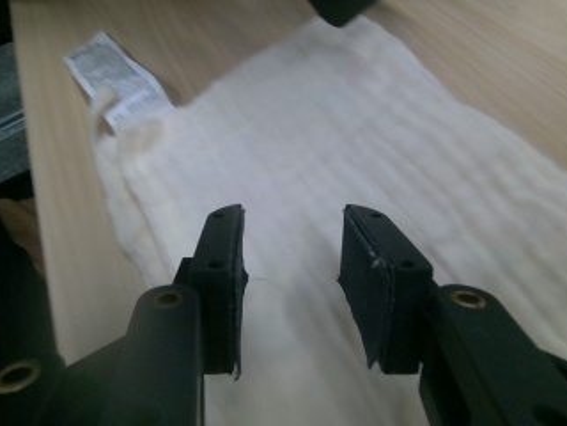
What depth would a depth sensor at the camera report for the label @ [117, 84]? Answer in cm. Roughly 19.5cm.
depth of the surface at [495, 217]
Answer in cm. Roughly 13.4cm.
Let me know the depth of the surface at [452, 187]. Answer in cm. Roughly 14.1cm.
